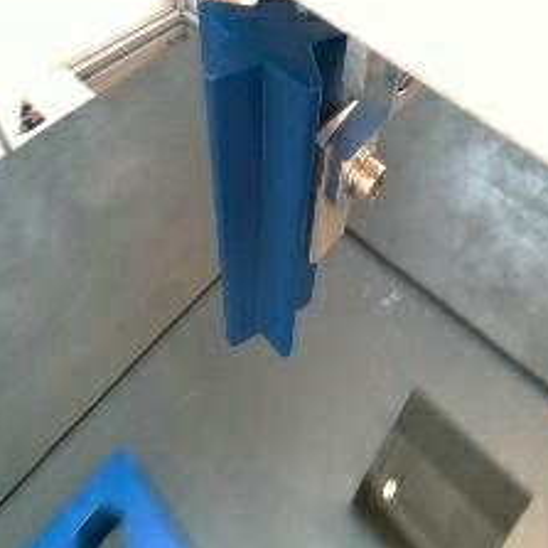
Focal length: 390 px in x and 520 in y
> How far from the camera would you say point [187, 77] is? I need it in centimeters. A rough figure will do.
47
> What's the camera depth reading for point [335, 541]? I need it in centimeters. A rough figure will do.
36
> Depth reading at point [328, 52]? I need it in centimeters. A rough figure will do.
10
